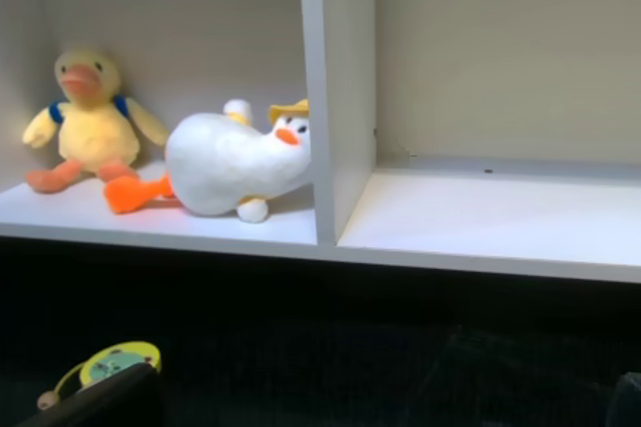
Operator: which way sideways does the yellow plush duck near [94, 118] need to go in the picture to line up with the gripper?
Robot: right
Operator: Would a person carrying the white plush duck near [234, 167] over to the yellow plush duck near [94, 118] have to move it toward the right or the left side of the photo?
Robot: left
